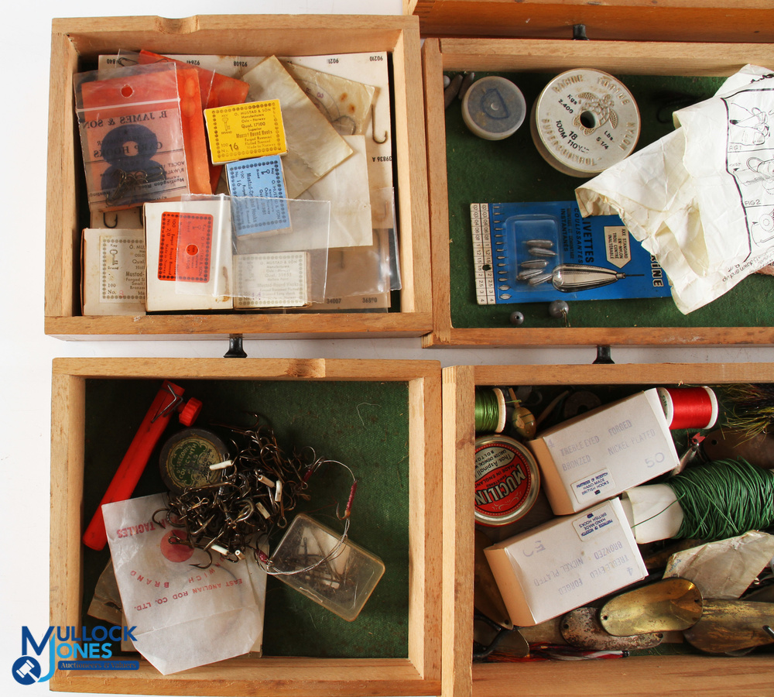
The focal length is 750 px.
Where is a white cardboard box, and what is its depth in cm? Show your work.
Pixel: (566, 564)
Edges: (499, 588), (632, 537)
Size in pixels = sqrt((632 - 499)**2 + (588 - 537)**2) = 142 px
Real size ~ 8.3 cm
Distance = focal length * real size / size in pixels = 750 * 8.3 / 142 = 43.8 cm
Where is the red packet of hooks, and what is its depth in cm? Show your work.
Pixel: (131, 135)
Edges: (128, 67), (135, 205)
Size in pixels = sqrt((135 - 128)**2 + (205 - 67)**2) = 138 px
Real size ~ 8.2 cm
Distance = focal length * real size / size in pixels = 750 * 8.2 / 138 = 44.6 cm
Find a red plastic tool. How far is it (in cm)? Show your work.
Pixel: (141, 454)
Edges: (85, 544), (181, 388)
Size in pixels = sqrt((181 - 85)**2 + (544 - 388)**2) = 183 px
Real size ~ 10.9 cm
Distance = focal length * real size / size in pixels = 750 * 10.9 / 183 = 44.7 cm
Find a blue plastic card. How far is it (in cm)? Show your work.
Pixel: (557, 255)
Edges: (474, 242), (662, 272)
Size in pixels = sqrt((662 - 474)**2 + (272 - 242)**2) = 190 px
Real size ~ 12.1 cm
Distance = focal length * real size / size in pixels = 750 * 12.1 / 190 = 47.8 cm
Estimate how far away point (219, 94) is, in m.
0.450
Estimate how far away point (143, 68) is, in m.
0.442
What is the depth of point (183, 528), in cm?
44.5
